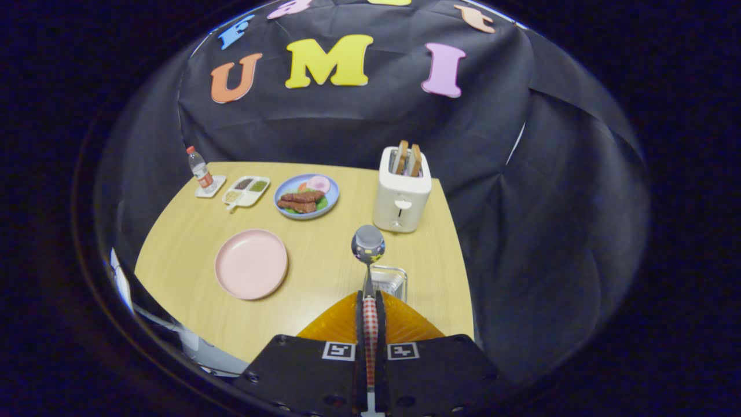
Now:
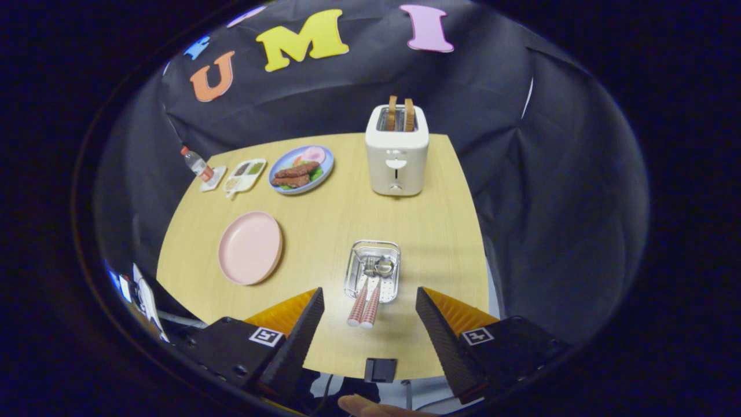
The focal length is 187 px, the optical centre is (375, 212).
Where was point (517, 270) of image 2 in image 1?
[491, 301]
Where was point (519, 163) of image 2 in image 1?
[499, 206]
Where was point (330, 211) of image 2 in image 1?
[334, 239]
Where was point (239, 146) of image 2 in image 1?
[241, 158]
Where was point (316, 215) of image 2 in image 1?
[320, 241]
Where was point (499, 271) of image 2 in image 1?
[473, 303]
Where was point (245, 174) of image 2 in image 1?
[247, 189]
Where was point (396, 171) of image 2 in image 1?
[400, 211]
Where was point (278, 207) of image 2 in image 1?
[282, 228]
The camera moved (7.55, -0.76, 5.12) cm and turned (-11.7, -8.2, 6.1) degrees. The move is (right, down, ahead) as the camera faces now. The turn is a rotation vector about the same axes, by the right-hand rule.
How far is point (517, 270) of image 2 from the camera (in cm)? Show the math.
In image 1: (491, 301)
Lens distortion: too large to triangulate
Depth by eye ~ 71.5 cm
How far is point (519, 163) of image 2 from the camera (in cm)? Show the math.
In image 1: (499, 206)
Lens distortion: too large to triangulate
Depth by eye ~ 61.1 cm
